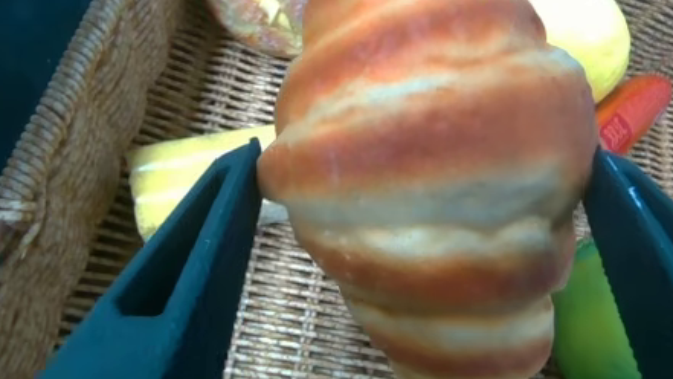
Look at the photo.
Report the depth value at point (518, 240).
About 0.106 m.
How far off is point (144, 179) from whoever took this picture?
About 0.189 m.
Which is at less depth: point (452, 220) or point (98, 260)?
Point (452, 220).
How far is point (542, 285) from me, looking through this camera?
About 0.112 m.
